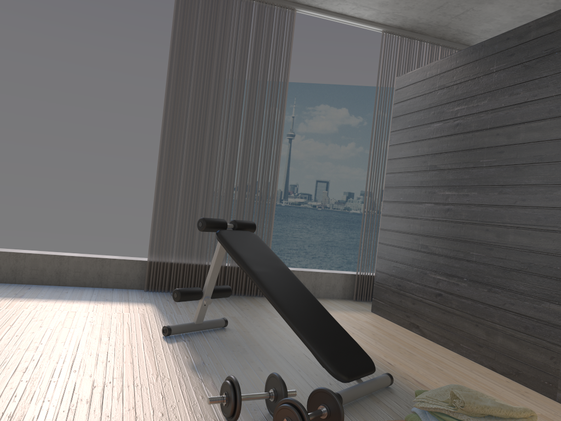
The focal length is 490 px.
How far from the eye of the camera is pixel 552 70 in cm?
277

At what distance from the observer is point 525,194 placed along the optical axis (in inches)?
113

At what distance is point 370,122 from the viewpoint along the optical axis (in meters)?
33.3

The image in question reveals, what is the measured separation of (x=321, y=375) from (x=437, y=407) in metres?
0.80

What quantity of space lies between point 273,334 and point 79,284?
1.89 m

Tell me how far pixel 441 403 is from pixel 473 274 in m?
1.50

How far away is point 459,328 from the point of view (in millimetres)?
3283

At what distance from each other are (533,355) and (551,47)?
5.73 feet

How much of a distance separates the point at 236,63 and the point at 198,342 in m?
2.60

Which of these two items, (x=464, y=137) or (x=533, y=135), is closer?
(x=533, y=135)

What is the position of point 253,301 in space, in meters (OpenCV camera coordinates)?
(-0.24, 0.81, 4.31)

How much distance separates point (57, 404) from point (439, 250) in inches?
106

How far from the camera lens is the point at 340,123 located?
110 ft

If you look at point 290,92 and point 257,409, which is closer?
point 257,409

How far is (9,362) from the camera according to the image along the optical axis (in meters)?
2.27

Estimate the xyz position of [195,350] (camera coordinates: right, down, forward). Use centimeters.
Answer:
(-48, 79, 276)

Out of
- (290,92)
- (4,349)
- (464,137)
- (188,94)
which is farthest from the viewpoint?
(290,92)

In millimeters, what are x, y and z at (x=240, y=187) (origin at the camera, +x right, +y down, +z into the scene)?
(-373, -211, 4500)

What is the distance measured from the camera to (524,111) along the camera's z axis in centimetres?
294

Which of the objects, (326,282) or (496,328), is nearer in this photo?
(496,328)

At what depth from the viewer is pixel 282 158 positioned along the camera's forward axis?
113 feet

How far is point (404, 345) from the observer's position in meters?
3.36

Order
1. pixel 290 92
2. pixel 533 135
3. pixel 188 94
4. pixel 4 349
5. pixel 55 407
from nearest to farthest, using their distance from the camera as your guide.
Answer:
1. pixel 55 407
2. pixel 4 349
3. pixel 533 135
4. pixel 188 94
5. pixel 290 92
